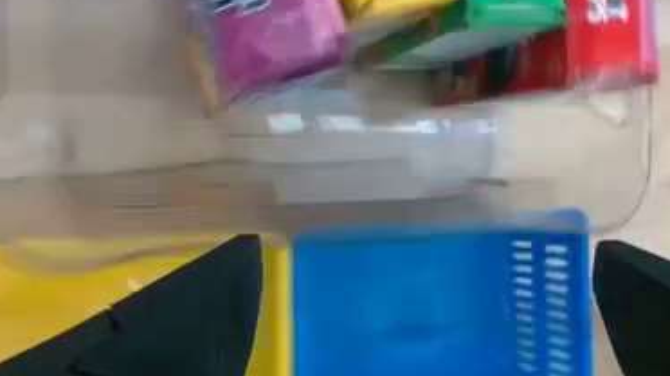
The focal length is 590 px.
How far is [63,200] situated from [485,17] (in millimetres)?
205

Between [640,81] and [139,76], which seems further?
[139,76]

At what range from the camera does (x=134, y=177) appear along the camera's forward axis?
0.28 m

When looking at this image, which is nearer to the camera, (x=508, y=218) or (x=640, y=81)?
(x=640, y=81)

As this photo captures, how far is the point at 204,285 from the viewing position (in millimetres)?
87

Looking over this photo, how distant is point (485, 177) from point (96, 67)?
8.41 inches

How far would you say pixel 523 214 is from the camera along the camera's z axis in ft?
1.13

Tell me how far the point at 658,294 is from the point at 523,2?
13.7 centimetres

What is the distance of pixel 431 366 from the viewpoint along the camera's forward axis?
12.95 inches

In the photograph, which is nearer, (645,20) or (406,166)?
(645,20)

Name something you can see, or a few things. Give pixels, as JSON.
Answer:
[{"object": "clear bin", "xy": [571, 200]}]

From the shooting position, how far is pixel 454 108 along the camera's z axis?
1.078 ft

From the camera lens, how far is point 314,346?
12.18 inches

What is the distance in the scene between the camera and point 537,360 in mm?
325

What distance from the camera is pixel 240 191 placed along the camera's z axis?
0.30m

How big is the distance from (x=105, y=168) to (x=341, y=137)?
0.12 meters

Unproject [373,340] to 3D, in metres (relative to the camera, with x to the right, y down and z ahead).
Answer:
(0.022, 0.082, 0.319)

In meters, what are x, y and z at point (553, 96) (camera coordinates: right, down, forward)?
(0.091, -0.038, 0.235)
